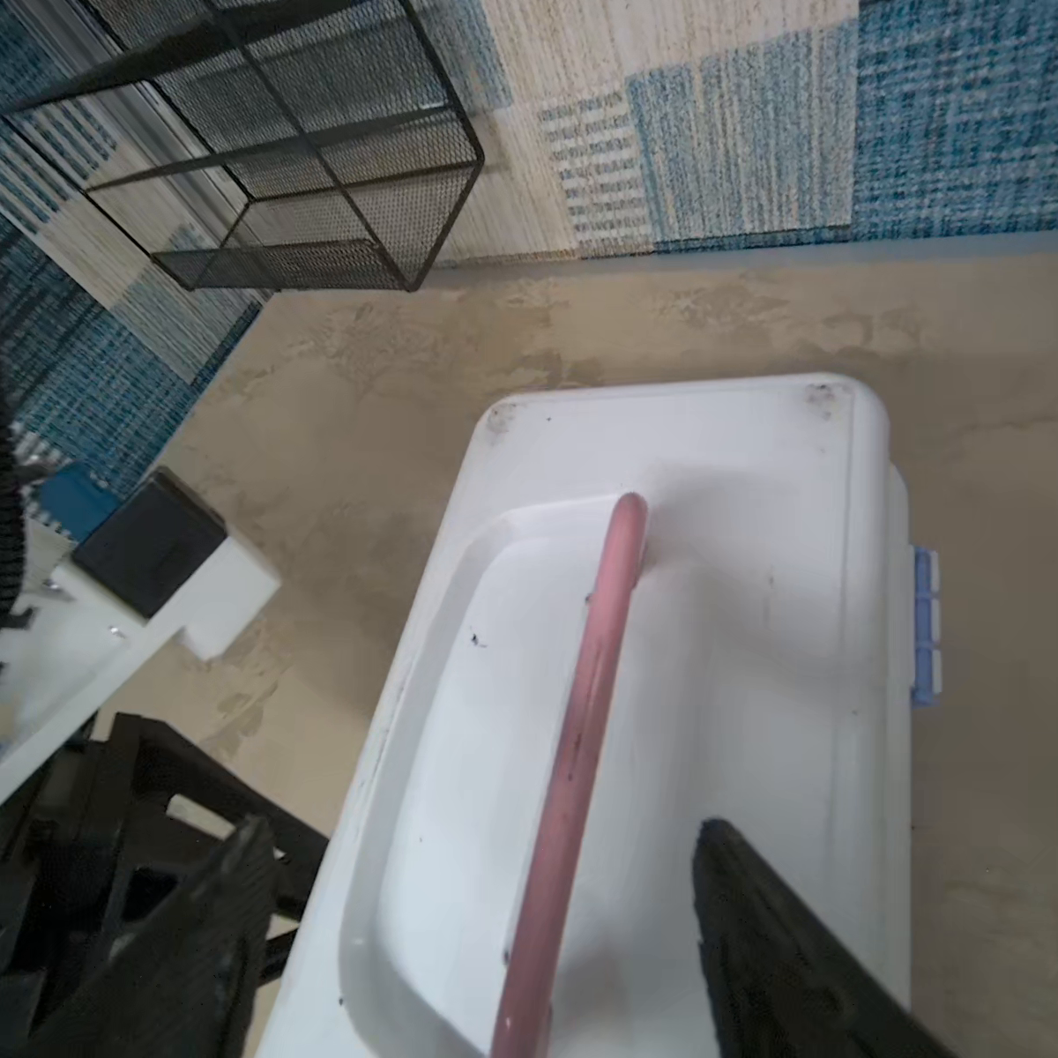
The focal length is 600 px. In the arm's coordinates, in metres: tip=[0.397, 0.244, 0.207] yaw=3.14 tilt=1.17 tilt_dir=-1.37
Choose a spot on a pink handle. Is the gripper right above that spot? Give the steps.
Pink handle: pixel (524, 1008)
Where the gripper would land: (554, 893)
Error right in the image ≈ -0.008 m
Error up in the image ≈ -0.017 m
Image right, in the arm's axes = (cos(yaw), sin(yaw)) = (cos(3.14), sin(3.14)) = (-1.000, 0.002)
Image up, in the arm's axes = (-sin(yaw), cos(yaw)) = (-0.002, -1.000)
Move = error right · image right + error up · image up = -0.008 · (-1.000, 0.002) + (-0.017) · (-0.002, -1.000) = (0.008, 0.017) m
Goal = tip + move = (0.397, 0.244) + (0.008, 0.017) = (0.405, 0.261) m
Length of the move = √(0.008² + 0.017²) = 0.019 m
Lined up (within 0.02 m)? 0.019 < 0.02, so yes
